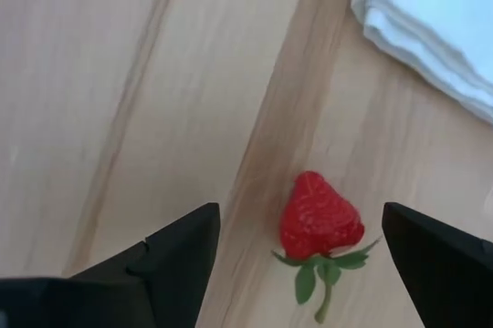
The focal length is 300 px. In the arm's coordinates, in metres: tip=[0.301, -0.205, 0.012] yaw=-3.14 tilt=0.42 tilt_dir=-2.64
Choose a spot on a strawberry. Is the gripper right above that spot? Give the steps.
Strawberry: at (320, 219)
Spot straight below the gripper: (304, 218)
Offset right in the image ≈ 0.003 m
Offset up in the image ≈ 0.002 m
Image right, in the arm's axes = (cos(yaw), sin(yaw)) = (cos(-3.14), sin(-3.14)) = (-1.000, -0.002)
Image up, in the arm's axes = (-sin(yaw), cos(yaw)) = (0.002, -1.000)
Move = offset right × image right + offset up × image up = 0.003 × (-1.000, -0.002) + 0.002 × (0.002, -1.000) = (-0.003, -0.002) m
Goal = tip + move = (0.301, -0.205) + (-0.003, -0.002) = (0.298, -0.207) m
Length of the move = √((-0.003)² + (-0.002)²) = 0.004 m
Lined up (within 0.02 m)? 0.004 < 0.02, so yes
